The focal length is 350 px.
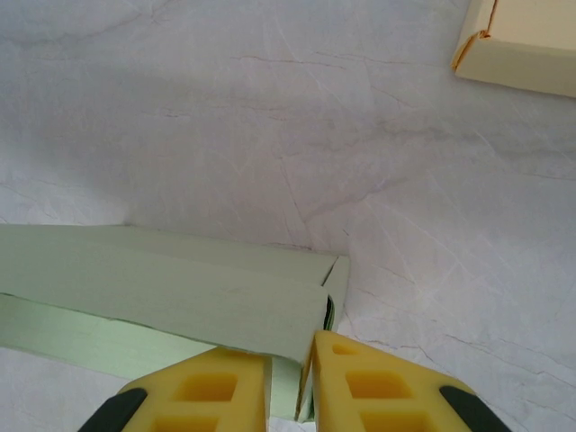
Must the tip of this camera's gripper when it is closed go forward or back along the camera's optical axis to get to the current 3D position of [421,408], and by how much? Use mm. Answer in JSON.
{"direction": "back", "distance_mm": 36}

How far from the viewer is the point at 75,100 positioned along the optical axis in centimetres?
25.1

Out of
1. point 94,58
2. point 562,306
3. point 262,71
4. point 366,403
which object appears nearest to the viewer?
point 366,403

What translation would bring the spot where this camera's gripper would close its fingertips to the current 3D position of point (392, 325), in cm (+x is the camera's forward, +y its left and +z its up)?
(10.8, -6.1, -2.7)

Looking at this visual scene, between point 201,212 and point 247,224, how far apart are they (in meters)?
0.032

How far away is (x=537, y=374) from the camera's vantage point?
0.185 meters

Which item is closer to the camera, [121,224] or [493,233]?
[493,233]

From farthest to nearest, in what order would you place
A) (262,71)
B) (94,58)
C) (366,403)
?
(94,58)
(262,71)
(366,403)

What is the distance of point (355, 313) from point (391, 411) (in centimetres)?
15.3

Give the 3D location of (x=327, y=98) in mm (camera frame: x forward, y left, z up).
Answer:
(213, -26, 72)

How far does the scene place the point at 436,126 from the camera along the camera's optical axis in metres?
0.199

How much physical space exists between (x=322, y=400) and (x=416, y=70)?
194 mm

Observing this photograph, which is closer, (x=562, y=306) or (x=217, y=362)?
(x=217, y=362)

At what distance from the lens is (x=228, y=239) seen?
0.733ft

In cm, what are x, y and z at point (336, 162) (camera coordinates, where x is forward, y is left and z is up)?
(21.0, -3.1, 3.3)

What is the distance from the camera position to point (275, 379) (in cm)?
7.9

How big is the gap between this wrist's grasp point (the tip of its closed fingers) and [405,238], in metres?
0.130

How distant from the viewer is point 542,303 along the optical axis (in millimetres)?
185

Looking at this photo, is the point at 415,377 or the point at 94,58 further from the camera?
the point at 94,58

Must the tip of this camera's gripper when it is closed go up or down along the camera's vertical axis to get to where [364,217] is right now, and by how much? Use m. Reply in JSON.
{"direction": "up", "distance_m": 0.035}

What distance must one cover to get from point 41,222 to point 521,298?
0.313 metres

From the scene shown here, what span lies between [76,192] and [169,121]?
3.35 inches

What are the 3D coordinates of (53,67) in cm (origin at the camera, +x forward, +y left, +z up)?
(25.6, 16.8, 10.9)

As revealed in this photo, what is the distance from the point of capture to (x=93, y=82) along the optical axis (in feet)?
0.815

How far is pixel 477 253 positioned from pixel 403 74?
110 mm

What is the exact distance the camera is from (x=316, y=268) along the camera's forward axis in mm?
174

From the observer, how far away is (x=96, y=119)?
0.810 ft
